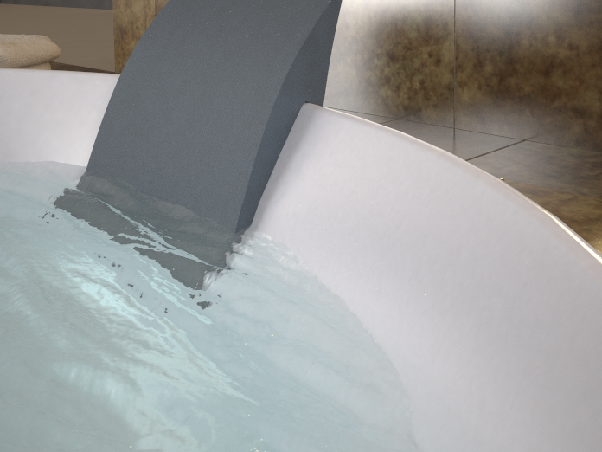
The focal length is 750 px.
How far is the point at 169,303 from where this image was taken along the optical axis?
67 cm

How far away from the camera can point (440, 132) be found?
5.47 feet

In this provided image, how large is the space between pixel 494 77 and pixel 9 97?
3.23 ft

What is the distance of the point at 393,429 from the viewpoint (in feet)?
1.68

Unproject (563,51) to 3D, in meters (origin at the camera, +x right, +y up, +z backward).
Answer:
(0.53, 0.34, -1.47)

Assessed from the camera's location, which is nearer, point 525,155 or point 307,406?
point 307,406

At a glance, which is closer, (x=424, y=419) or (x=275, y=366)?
(x=424, y=419)

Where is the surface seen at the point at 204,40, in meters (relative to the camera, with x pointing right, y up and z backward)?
(-0.13, 0.24, -0.97)

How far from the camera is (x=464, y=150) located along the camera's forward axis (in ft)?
4.95

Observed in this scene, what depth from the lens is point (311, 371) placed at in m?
0.57

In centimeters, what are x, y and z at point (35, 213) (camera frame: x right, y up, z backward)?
(-31, 1, -89)

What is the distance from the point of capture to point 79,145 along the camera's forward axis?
42.9 inches

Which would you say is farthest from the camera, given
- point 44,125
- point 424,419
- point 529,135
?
point 529,135

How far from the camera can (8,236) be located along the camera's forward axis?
0.80 metres

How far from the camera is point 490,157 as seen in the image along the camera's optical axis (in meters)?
1.46

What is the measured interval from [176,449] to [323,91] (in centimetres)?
50

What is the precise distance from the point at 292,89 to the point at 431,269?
34 centimetres

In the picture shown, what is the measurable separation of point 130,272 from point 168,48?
0.40 metres

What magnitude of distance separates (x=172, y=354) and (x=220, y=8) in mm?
567

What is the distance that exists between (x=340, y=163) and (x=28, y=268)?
1.02 feet

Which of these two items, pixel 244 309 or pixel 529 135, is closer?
pixel 244 309

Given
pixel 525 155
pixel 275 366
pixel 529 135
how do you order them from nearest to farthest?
pixel 275 366
pixel 525 155
pixel 529 135

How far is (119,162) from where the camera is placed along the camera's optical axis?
39.7 inches
